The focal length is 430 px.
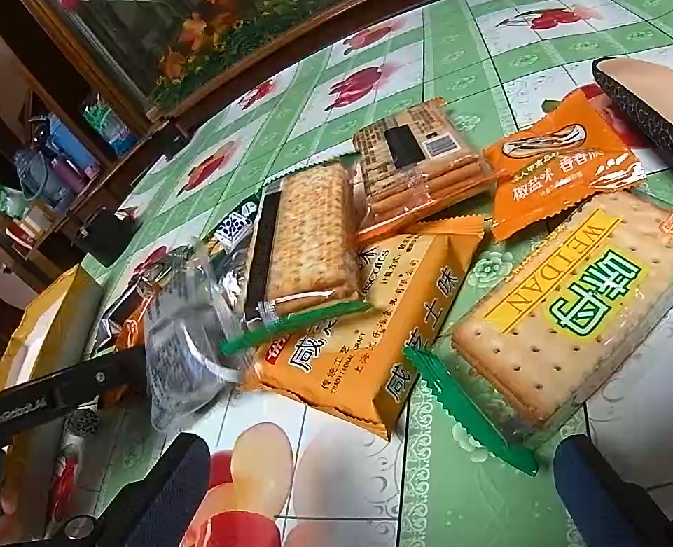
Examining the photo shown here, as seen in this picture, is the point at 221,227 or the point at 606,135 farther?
the point at 221,227

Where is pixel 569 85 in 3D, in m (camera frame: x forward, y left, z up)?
(0.225, -0.143, 0.123)

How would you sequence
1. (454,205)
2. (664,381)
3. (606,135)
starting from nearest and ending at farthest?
(664,381) → (606,135) → (454,205)

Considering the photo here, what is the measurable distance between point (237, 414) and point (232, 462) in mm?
24

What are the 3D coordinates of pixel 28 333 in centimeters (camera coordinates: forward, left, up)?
(46.3, 41.5, -6.8)

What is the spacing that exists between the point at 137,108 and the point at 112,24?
358 millimetres

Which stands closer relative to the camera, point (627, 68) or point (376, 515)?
point (376, 515)

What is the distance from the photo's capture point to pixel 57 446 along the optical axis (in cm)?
28.7

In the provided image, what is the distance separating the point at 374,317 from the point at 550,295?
2.53 inches

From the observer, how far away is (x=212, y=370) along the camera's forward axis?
7.36 inches

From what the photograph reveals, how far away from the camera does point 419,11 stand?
51.7cm

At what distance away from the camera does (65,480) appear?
0.25 meters

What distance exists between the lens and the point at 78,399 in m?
0.18

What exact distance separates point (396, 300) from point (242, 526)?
0.11m

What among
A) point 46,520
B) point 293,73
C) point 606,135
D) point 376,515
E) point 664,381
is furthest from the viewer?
point 293,73

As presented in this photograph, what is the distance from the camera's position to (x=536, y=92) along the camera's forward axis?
0.24 m

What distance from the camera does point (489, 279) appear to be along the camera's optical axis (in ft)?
0.54

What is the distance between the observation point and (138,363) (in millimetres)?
219

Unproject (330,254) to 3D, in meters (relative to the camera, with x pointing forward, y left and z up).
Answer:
(0.169, 0.002, 0.007)

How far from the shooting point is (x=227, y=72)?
1284 millimetres

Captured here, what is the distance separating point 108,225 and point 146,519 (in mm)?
491

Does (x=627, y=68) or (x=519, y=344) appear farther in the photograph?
(x=627, y=68)

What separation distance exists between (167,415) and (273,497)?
0.07 m
